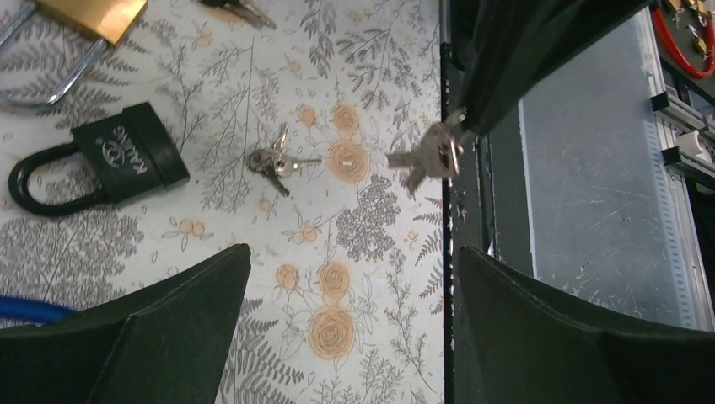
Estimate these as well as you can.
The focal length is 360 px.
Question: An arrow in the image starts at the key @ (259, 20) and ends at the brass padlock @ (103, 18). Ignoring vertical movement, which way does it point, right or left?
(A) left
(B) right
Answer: A

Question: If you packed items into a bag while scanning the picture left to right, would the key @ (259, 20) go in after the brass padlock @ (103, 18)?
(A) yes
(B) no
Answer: A

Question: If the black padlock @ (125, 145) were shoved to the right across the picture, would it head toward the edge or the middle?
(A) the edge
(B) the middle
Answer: B

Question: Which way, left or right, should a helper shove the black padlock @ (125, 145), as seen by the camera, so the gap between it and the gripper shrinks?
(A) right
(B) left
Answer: A

